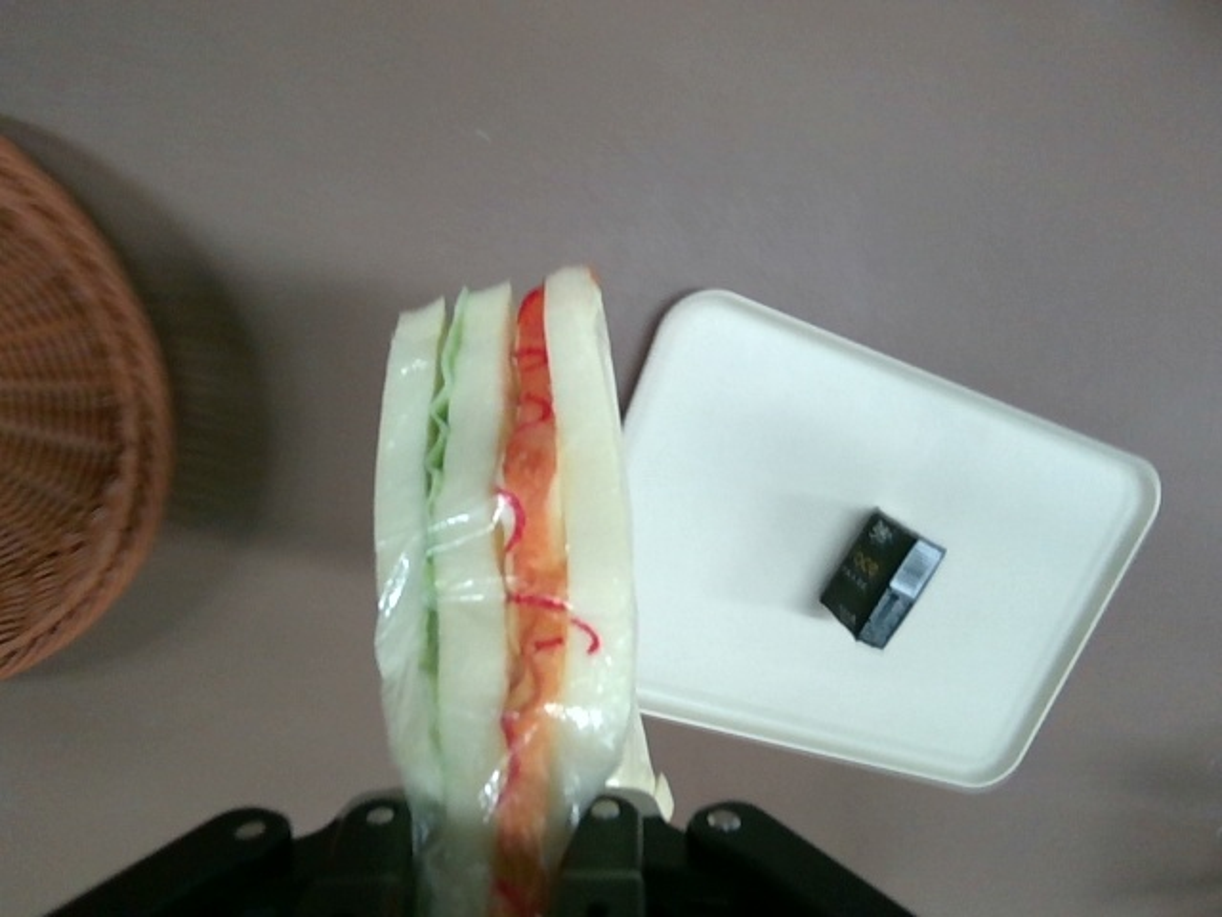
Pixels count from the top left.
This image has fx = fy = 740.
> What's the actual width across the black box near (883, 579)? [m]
0.053 m
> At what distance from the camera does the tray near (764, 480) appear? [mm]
461 mm
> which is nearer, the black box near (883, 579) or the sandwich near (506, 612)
The sandwich
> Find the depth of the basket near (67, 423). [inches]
14.6 in
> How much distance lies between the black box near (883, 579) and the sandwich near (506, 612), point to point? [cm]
37.2 cm
